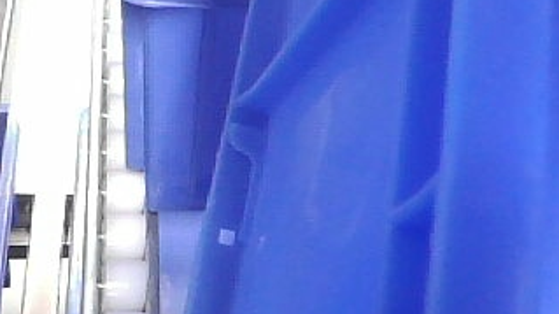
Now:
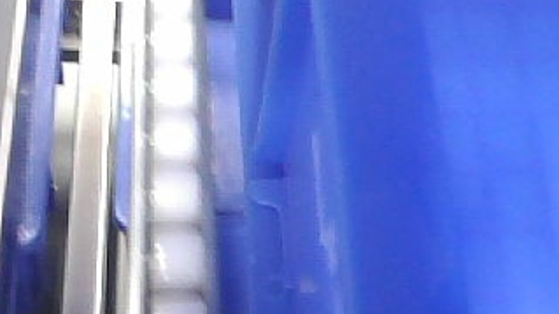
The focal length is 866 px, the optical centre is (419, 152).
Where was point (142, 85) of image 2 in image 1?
[92, 288]
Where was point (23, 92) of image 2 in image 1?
out of view
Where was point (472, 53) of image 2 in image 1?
hidden
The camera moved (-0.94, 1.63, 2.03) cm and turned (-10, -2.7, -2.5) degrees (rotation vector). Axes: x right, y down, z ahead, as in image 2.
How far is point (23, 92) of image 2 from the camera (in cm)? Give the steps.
Match in image 1: out of view, so can't triangulate
Depth by eye ≈ 42.3 cm
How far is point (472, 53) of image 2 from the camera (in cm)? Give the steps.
Match in image 1: hidden, so can't triangulate
Depth by eye ≈ 32.7 cm
